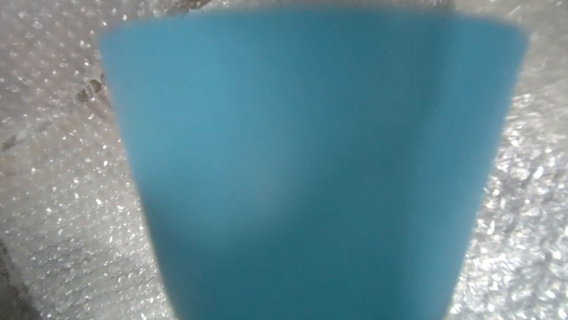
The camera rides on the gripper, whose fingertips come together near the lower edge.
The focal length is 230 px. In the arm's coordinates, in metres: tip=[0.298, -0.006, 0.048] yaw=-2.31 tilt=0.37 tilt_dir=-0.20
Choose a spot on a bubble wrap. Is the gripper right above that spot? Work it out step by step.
Bubble wrap: pixel (65, 209)
Where the gripper would land: (332, 256)
Gap right in the image ≈ -0.196 m
Gap up in the image ≈ 0.013 m
Image right, in the arm's axes = (cos(yaw), sin(yaw)) = (cos(-2.31), sin(-2.31)) = (-0.674, -0.739)
Image up, in the arm's axes = (-sin(yaw), cos(yaw)) = (0.739, -0.674)
Move = gap right · image right + gap up · image up = -0.196 · (-0.674, -0.739) + 0.013 · (0.739, -0.674) = (0.142, 0.136) m
Goal = tip + move = (0.298, -0.006) + (0.142, 0.136) = (0.440, 0.130) m
Length of the move = √(0.142² + 0.136²) = 0.197 m
Lined up (within 0.02 m)? 0.197 ≥ 0.02, so no
